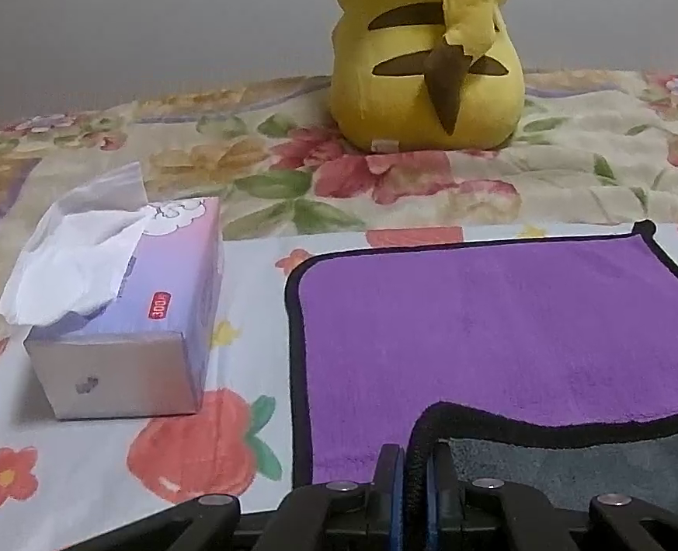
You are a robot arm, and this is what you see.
Tell me if the spot at <380, 68> is farther away than the spot at <303, 71>.
A) Yes B) No
B
Please compare the spot at <439, 482> and the spot at <26, 274> and say which is nearer to the camera.
A) the spot at <26, 274> B) the spot at <439, 482>
B
ok so the spot at <63, 192> and the spot at <119, 485>, which one is further away from the camera in this shot
A) the spot at <63, 192> B) the spot at <119, 485>
A
So how far away from us is the spot at <297, 197> in this picture?
A) 1.38 meters B) 0.35 meters C) 0.55 meters D) 0.87 meters
C
